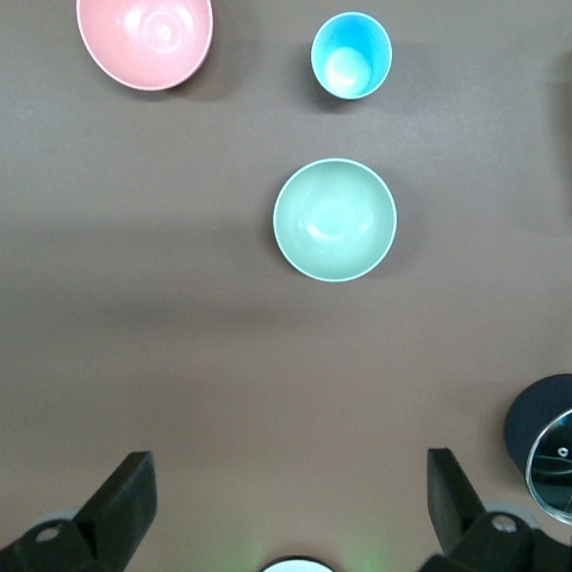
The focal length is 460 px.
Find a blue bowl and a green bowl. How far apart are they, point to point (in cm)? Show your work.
Blue bowl: at (350, 56), depth: about 50.7 cm
Green bowl: at (335, 215), depth: about 55.5 cm
Offset across the image: about 16.9 cm
Depth offset = 55.5 - 50.7 = 4.8 cm
Straight-line distance = sqrt(offset across the image^2 + depth offset^2) = sqrt(16.9^2 + 4.8^2) = 17.6 cm
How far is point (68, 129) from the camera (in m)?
0.533
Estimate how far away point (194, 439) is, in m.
0.633
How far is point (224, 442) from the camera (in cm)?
63.5
